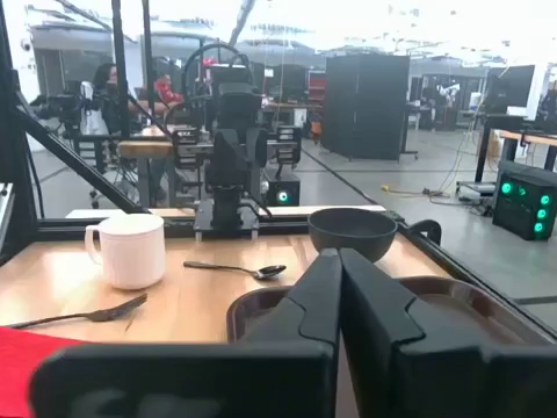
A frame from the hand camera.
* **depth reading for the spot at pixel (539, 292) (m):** 2.15
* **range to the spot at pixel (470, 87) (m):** 4.72
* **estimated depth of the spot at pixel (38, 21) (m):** 3.51
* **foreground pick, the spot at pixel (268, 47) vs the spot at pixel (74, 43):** spot at pixel (74, 43)
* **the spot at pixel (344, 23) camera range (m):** 4.44
